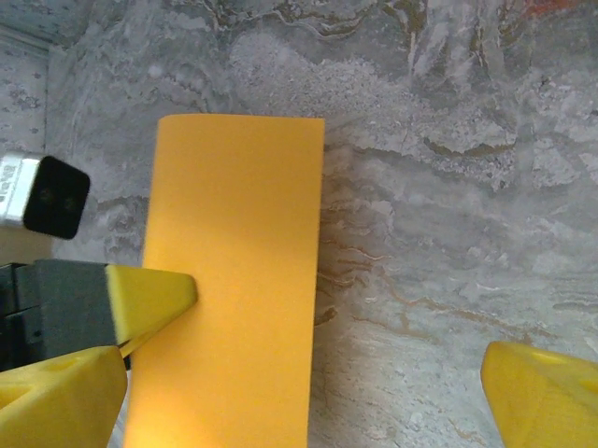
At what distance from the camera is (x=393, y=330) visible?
0.182 meters

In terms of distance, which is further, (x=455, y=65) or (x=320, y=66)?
(x=320, y=66)

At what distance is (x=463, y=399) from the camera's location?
158 millimetres

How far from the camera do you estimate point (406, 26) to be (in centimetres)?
18.8

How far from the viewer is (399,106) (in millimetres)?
188

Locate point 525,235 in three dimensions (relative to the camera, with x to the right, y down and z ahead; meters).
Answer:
(0.091, 0.005, 0.146)

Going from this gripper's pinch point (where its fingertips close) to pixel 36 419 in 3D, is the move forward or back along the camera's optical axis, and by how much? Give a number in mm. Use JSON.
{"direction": "back", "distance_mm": 29}

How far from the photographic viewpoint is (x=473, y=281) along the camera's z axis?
15.8cm

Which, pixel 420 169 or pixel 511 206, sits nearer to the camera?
pixel 511 206

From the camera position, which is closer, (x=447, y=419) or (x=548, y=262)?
(x=548, y=262)

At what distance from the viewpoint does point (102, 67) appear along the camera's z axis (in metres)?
0.497

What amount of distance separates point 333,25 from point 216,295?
6.84 inches

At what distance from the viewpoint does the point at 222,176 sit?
17.6 cm

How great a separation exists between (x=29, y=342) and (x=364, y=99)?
0.202 m

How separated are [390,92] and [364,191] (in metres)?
0.054

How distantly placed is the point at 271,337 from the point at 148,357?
6.2 centimetres

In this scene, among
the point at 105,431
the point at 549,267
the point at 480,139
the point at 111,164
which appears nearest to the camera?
the point at 105,431

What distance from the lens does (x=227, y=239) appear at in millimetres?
173

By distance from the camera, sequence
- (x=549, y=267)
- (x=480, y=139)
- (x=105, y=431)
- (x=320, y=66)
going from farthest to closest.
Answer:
(x=320, y=66), (x=480, y=139), (x=549, y=267), (x=105, y=431)

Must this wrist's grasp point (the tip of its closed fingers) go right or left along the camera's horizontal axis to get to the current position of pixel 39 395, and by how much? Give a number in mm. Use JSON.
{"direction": "left", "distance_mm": 49}

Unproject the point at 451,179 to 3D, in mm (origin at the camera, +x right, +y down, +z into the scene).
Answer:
(70, -21, 168)

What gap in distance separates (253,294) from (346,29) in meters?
0.163

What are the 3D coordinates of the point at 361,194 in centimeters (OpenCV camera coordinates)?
(3.3, -1.6, 20.0)

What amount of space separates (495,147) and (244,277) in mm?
125

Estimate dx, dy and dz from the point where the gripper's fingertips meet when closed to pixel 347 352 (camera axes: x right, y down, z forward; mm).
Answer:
(25, 35, 107)

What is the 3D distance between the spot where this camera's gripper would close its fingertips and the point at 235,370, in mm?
84

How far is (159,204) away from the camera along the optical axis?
18.5 centimetres
